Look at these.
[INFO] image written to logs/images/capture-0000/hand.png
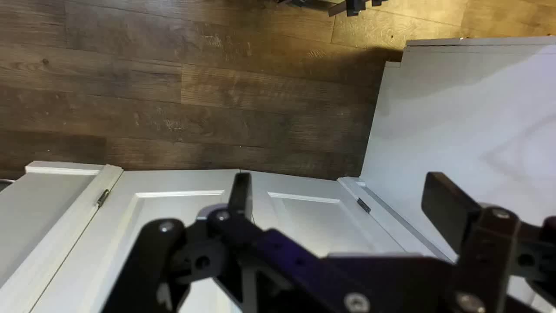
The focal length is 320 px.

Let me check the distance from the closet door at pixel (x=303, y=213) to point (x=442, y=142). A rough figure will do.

51 centimetres

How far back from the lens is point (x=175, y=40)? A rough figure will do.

118 centimetres

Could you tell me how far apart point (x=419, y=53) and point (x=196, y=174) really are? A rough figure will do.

98 centimetres

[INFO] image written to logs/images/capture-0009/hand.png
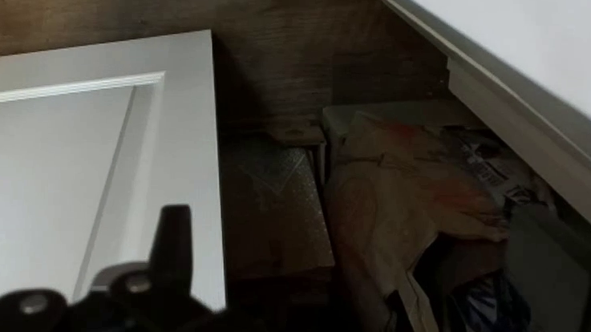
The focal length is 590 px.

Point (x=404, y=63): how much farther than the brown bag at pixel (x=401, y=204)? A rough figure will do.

35 centimetres

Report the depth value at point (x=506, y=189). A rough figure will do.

98 centimetres

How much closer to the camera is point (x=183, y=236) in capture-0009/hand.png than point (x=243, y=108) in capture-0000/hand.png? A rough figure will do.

118 centimetres

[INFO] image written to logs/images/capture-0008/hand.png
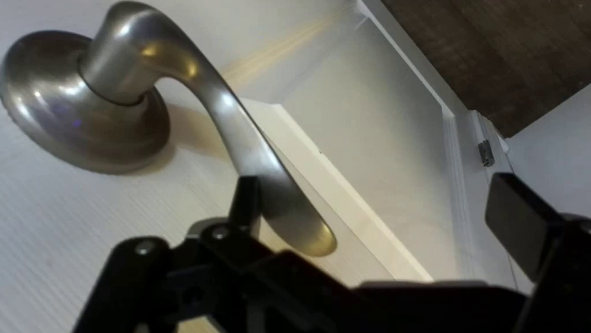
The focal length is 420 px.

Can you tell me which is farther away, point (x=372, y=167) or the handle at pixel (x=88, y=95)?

point (x=372, y=167)

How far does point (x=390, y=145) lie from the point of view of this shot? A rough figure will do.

45 centimetres

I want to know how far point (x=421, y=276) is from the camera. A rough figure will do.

33 centimetres

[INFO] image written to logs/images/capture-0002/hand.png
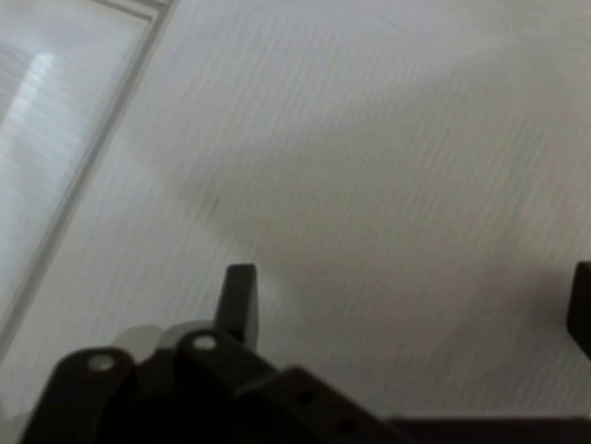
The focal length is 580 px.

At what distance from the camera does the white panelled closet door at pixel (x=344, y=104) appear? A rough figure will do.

19 centimetres

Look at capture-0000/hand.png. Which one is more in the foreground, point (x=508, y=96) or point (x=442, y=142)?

point (x=508, y=96)

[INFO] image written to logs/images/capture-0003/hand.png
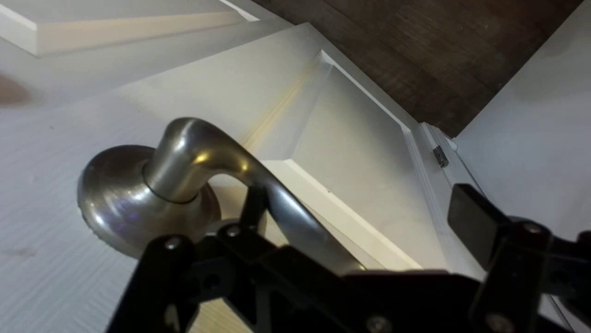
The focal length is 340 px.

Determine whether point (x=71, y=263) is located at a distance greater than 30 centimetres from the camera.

nope

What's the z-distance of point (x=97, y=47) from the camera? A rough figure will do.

31 centimetres

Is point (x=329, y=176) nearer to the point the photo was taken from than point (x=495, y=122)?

yep

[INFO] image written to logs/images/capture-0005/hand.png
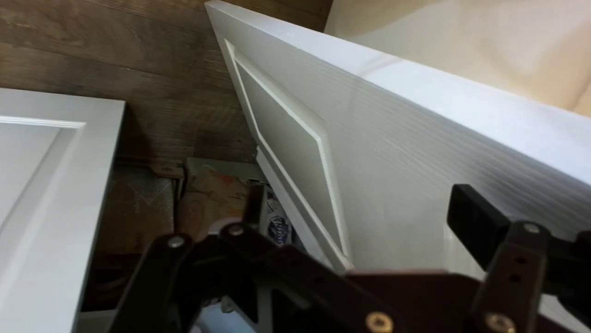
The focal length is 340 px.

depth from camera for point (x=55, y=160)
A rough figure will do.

67 centimetres

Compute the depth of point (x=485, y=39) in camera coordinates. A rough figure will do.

62 centimetres

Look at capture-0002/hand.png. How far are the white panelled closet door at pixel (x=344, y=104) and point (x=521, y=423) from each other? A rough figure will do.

12 centimetres

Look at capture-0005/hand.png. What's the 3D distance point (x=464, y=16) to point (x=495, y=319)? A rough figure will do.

74 centimetres

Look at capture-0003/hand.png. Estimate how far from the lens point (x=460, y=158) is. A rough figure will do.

99 centimetres

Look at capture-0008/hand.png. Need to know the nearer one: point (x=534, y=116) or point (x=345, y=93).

point (x=345, y=93)

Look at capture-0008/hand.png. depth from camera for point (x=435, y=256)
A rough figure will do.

37 centimetres

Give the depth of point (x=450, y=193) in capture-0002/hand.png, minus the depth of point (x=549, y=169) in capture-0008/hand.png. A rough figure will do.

-67 centimetres

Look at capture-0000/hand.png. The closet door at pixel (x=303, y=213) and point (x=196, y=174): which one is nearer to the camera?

the closet door at pixel (x=303, y=213)

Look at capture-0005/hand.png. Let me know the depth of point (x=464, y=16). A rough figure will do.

67 centimetres

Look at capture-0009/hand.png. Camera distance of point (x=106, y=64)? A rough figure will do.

96 centimetres

